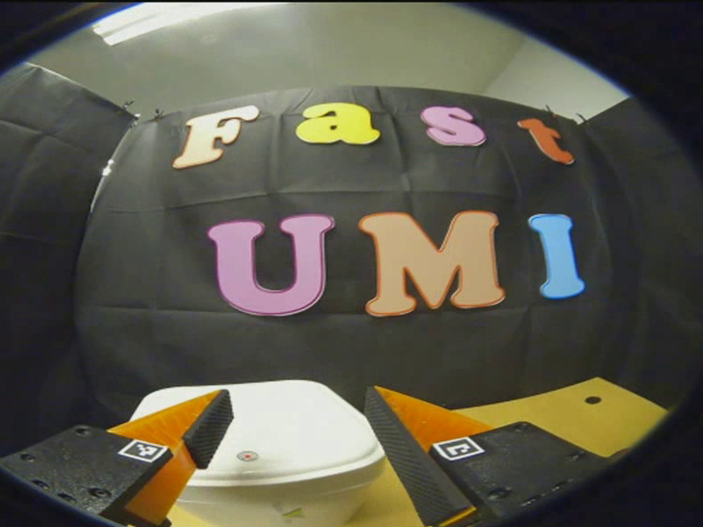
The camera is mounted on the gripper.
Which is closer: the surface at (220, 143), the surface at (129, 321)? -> The surface at (129, 321)
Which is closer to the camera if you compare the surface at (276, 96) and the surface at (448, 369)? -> The surface at (448, 369)
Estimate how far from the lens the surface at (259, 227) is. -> 64.6 cm
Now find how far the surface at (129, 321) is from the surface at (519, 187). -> 112.6 cm
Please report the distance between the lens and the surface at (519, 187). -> 62.8 cm
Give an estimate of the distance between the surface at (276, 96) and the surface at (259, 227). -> 54.6 cm
